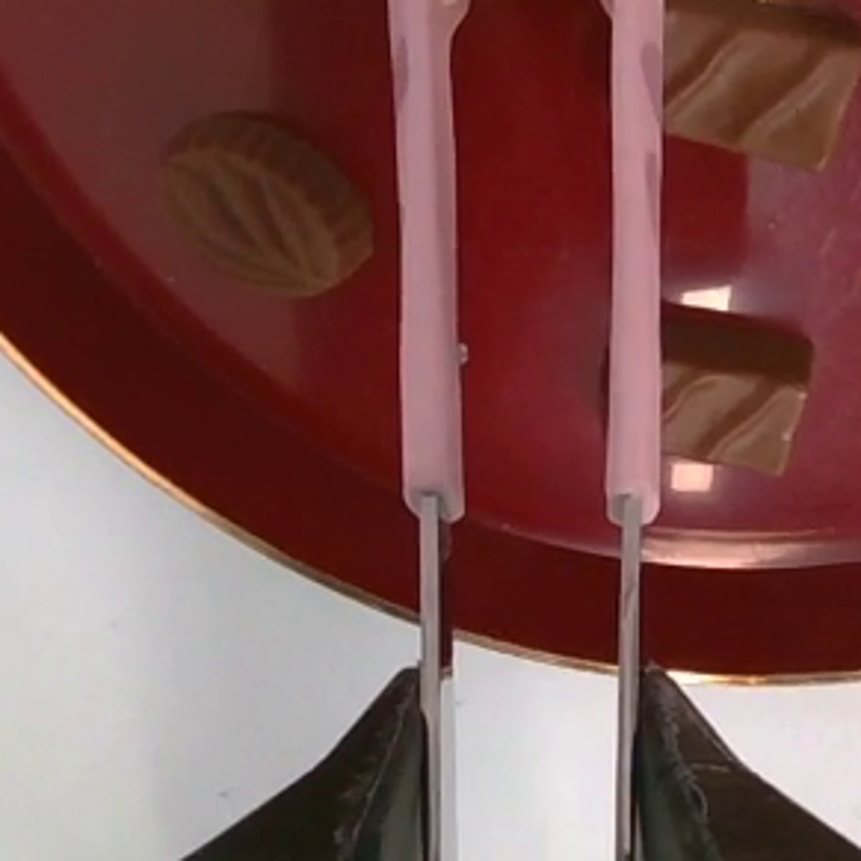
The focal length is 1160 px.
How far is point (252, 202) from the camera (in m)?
0.182
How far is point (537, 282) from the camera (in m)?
0.202
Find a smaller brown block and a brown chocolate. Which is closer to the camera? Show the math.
Smaller brown block: at (732, 371), depth ~ 19.3 cm
Brown chocolate: at (758, 75), depth ~ 16.7 cm
Compare the depths: 16.7 < 19.3
Closer to the camera: brown chocolate
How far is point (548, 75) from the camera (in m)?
0.183
